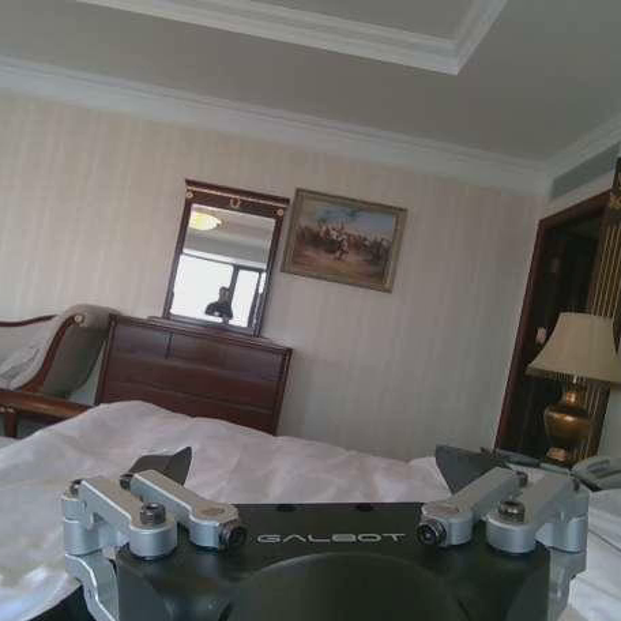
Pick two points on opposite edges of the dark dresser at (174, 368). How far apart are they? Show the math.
Actual span ≈ 112.5 cm
Opposite edges: (103, 355), (284, 388)
Span in the image = √((284 − 103)² + (388 − 355)²) = 184 px
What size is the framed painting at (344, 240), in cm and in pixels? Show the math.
Actual span ≈ 77.0 cm
Opposite edges: (290, 230), (398, 250)
Span in the image = √((398 − 290)² + (250 − 230)²) = 110 px
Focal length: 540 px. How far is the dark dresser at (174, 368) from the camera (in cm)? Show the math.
Depth = focal length × actual span / span in the image = 540 × 112.5 / 184 = 330.2 cm
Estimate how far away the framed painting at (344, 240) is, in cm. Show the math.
Depth = focal length × actual span / span in the image = 540 × 77.0 / 110 = 378.0 cm
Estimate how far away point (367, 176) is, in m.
3.756
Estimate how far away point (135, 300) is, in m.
3.737
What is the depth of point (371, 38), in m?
2.762
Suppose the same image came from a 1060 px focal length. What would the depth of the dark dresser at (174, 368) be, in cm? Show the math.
Depth = focal length × actual span / span in the image = 1060 × 112.5 / 184 = 648.1 cm
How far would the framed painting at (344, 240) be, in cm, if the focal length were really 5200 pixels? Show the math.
Depth = focal length × actual span / span in the image = 5200 × 77.0 / 110 = 3640.0 cm
